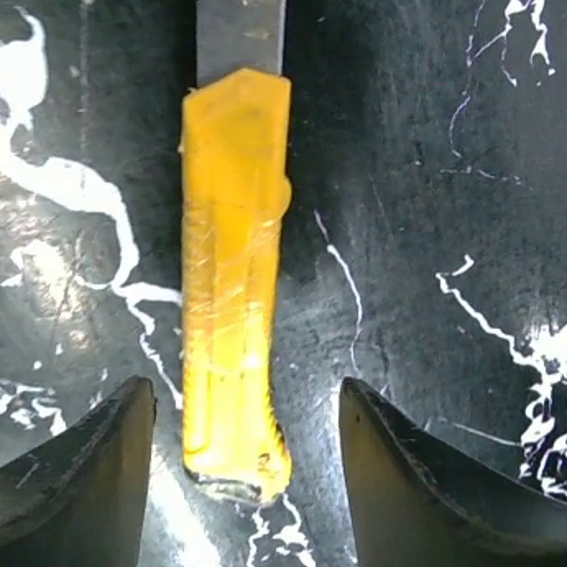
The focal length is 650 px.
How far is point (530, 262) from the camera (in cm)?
17.3
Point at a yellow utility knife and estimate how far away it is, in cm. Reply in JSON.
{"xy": [237, 115], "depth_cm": 13.4}
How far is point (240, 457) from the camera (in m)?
0.185
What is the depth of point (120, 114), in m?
0.144
